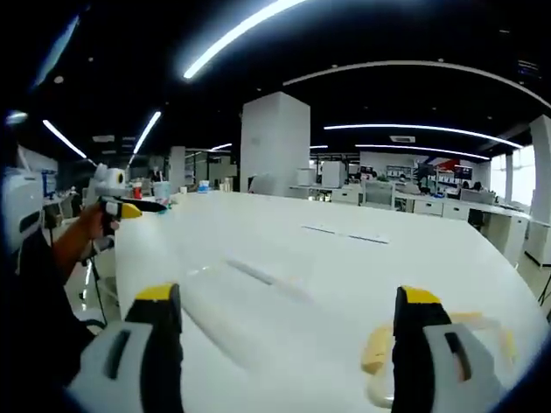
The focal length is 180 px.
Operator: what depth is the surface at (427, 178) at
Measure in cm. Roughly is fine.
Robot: 417 centimeters
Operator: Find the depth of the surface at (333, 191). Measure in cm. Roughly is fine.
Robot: 255 centimeters
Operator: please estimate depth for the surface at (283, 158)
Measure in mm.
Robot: 3302 millimeters
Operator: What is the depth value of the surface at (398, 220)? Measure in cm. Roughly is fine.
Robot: 71 centimeters
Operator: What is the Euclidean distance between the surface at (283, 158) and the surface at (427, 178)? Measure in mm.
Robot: 4534 millimeters
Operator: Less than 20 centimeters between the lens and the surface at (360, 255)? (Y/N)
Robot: N
